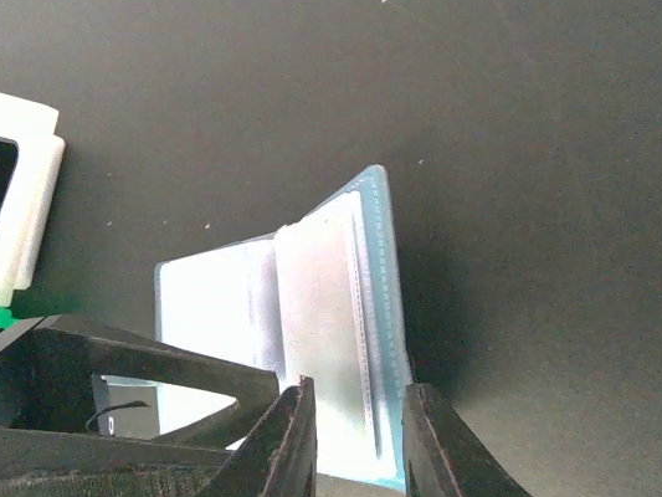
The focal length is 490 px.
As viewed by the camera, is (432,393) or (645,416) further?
(645,416)

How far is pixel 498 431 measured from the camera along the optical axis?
0.557 feet

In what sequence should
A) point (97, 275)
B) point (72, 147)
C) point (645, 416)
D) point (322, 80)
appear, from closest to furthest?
point (645, 416), point (322, 80), point (97, 275), point (72, 147)

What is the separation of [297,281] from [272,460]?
124mm

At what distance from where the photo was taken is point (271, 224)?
23.4 cm

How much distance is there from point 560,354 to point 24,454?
15.4 cm

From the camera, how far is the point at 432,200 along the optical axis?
19.6cm

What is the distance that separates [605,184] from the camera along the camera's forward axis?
166 millimetres

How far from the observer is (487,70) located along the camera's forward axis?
0.194m

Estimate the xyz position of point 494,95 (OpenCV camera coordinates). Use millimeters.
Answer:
(65, -61, 191)

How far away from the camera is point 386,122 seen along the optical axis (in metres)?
0.213

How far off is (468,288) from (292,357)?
0.072 metres

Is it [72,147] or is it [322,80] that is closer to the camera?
[322,80]

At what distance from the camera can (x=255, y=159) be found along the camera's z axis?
0.807ft

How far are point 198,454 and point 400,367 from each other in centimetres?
6.4

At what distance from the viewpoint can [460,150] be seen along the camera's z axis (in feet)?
0.636

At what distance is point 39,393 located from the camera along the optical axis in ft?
0.500

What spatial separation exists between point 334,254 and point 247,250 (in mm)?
58

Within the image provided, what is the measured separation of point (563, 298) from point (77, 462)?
0.494ft

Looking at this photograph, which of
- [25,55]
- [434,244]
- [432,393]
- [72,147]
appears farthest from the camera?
[25,55]

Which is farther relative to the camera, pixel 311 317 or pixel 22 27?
pixel 22 27

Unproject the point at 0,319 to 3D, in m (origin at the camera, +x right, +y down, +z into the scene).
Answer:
(-0.189, 0.041, 0.281)

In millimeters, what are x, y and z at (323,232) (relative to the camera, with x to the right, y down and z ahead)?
(-3, -6, 177)
